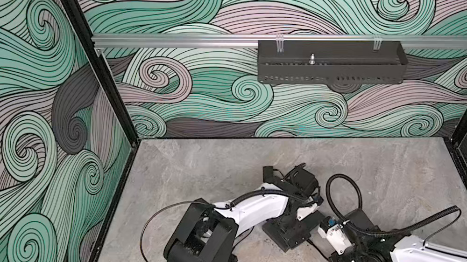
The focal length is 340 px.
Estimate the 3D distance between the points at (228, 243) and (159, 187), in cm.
64.2
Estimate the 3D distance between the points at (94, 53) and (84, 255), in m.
0.585
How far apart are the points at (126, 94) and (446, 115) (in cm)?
112.8
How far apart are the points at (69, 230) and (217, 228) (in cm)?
59.6
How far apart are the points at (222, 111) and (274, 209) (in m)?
0.647
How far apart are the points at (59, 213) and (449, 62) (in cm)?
119.9
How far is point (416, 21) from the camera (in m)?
0.965
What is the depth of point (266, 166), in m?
1.182
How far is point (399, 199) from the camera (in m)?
1.078
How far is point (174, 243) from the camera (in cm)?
57.0
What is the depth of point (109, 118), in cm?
112.9
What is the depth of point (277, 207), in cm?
70.6
